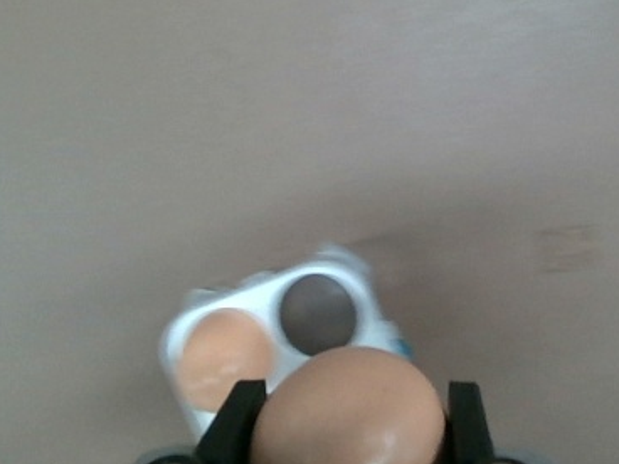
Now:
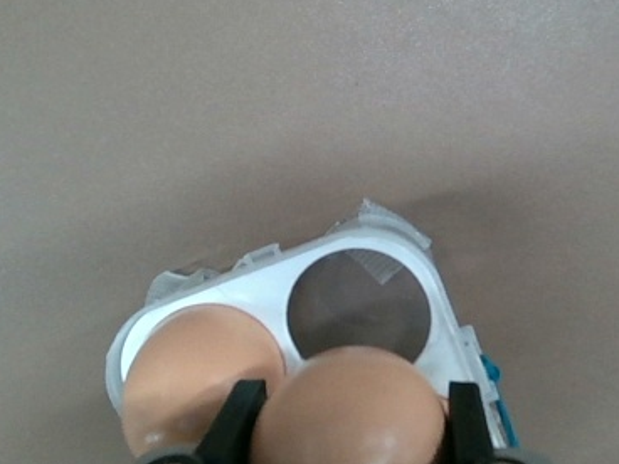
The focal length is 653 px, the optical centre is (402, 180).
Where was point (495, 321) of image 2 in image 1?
[409, 319]
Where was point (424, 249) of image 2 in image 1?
[363, 273]
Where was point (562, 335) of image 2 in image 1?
[453, 328]
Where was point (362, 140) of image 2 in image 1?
[320, 202]
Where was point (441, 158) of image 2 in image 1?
[371, 214]
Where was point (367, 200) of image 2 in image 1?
[324, 241]
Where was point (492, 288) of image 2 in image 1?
[406, 297]
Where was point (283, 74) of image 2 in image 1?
[269, 161]
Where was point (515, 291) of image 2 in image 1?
[421, 299]
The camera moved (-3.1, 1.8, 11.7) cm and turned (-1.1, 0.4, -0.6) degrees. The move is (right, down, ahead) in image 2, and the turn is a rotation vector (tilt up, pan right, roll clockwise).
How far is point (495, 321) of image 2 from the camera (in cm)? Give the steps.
Match in image 1: (409, 319)
Lens distortion: small
Corrected for the turn = (409, 319) rotated by (1.1, -0.4, 0.6) degrees = (403, 306)
Shift in x = 403 - 495 = -92 px
Pixels from centre = 403 - 402 = 1 px
Depth = (focal length × move right - pixels from centre × move ahead) / shift = (653 × (-3.1) - 1 × 11.7) / (-92) = (-2024.3 - 11.7) / (-92) = -2036 / (-92) = 22.1 cm
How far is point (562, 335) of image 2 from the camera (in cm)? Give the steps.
Match in image 1: (453, 328)
Lens distortion: small
Corrected for the turn = (453, 328) rotated by (1.1, -0.4, 0.6) degrees = (447, 315)
Shift in x = 447 - 562 = -115 px
Pixels from centre = 447 - 402 = 45 px
Depth = (focal length × move right - pixels from centre × move ahead) / shift = (653 × (-3.1) - 45 × 11.7) / (-115) = (-2024.3 - 526.5) / (-115) = -2550.8 / (-115) = 22.2 cm
